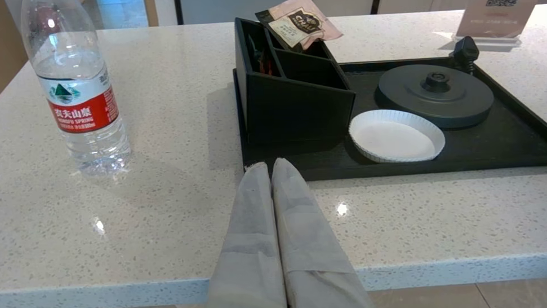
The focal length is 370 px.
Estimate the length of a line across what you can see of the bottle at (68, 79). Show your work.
Physical size ≈ 6.0 cm
Endpoints: (43, 88), (106, 68)
Apparent size = √((106 − 43)² + (88 − 68)²) = 66 px
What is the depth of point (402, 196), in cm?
37.4
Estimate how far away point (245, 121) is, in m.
0.427
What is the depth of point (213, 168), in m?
0.414
